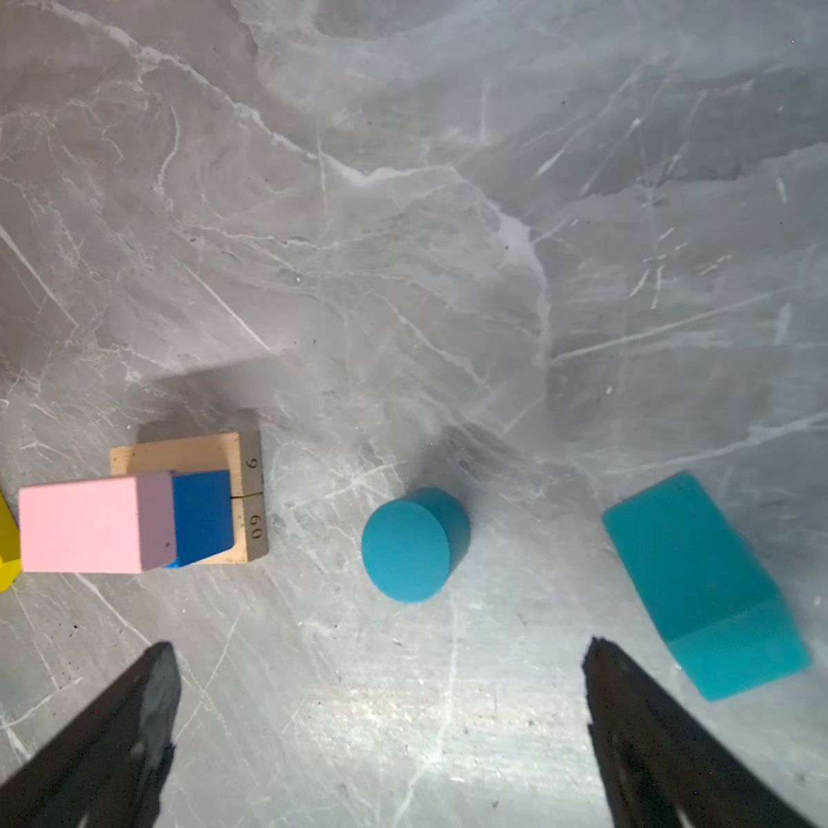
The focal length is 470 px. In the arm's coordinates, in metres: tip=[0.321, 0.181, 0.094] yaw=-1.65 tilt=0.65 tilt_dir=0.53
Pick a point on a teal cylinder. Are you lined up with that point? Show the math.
Teal cylinder: at (410, 548)
Going straight down, the gripper lands at: (444, 589)
Error right in the image ≈ -0.011 m
Error up in the image ≈ 0.010 m
Image right, in the arm's axes = (cos(yaw), sin(yaw)) = (cos(-1.65), sin(-1.65)) = (-0.079, -0.997)
Image up, in the arm's axes = (-sin(yaw), cos(yaw)) = (0.997, -0.079)
Move = error right × image right + error up × image up = -0.011 × (-0.079, -0.997) + 0.010 × (0.997, -0.079) = (0.011, 0.010) m
Target = tip + move = (0.321, 0.181) + (0.011, 0.010) = (0.332, 0.191) m
Distance to move = √(0.011² + 0.010²) = 0.015 m
Lined up (within 0.02 m)? 0.015 < 0.02, so yes
